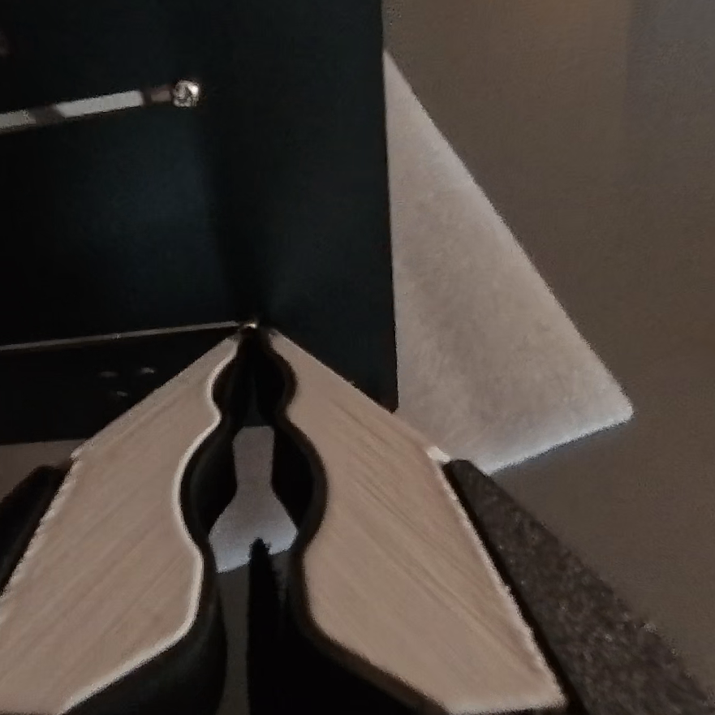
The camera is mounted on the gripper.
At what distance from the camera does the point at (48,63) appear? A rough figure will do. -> Looks like 4 inches.
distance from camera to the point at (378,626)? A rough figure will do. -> It's roughly 3 inches from the lens.
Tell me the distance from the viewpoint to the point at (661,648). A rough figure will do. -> Close to 3 inches.
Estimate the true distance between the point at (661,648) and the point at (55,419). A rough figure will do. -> roughly 6 inches
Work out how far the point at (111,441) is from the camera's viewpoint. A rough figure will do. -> About 4 inches from the camera.
